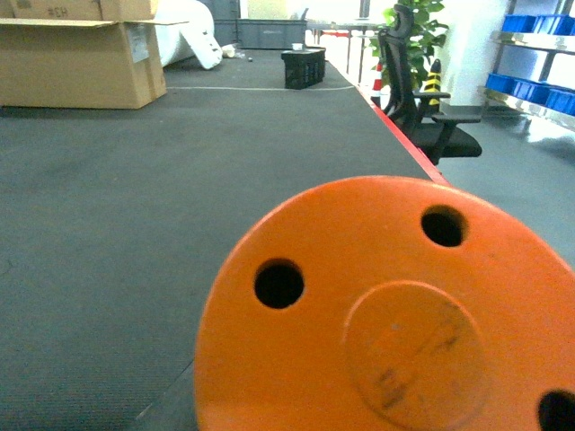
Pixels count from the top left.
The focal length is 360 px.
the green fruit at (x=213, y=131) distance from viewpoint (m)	No green fruit visible
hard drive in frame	False
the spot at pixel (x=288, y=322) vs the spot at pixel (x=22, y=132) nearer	spot at pixel (x=288, y=322)
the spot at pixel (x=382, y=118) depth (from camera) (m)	1.096
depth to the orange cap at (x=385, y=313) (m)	0.072
